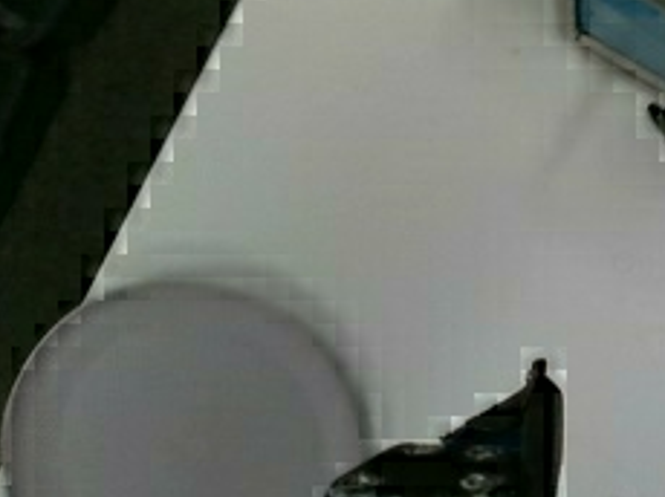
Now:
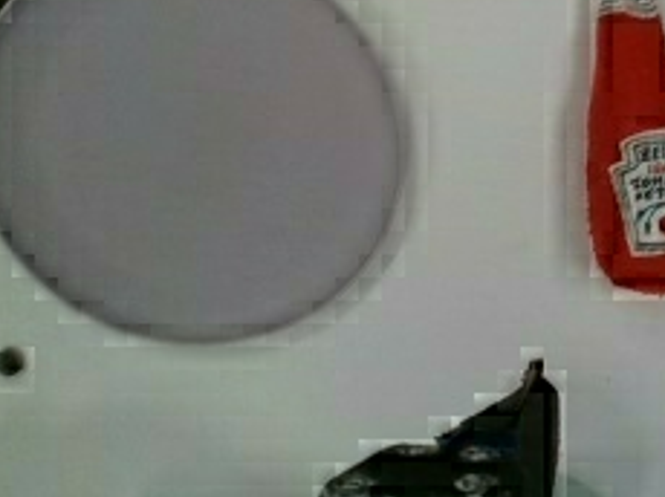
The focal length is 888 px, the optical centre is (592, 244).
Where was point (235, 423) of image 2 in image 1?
[358, 129]
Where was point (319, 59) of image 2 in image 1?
out of view
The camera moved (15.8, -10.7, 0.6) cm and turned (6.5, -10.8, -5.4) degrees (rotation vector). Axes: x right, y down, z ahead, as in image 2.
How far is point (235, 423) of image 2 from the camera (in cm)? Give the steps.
In image 1: (358, 129)
Lens distortion: small
Without the rotation = (358, 129) rotated by (-6.5, 10.8, 5.4) degrees = (538, 220)
Parallax in x = 538 - 235 = 303 px
Pixels from centre = 538 - 592 = -54 px
Depth = (focal length * move right - pixels from centre * move ahead) / parallax = (888 * 15.8 - (-54) * 0.6) / 303 = (14030.4 - (-32.4)) / 303 = 14062.8 / 303 = 46.4 cm
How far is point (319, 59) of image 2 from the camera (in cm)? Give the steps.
In image 1: out of view, so can't triangulate
Depth ~ 43.6 cm
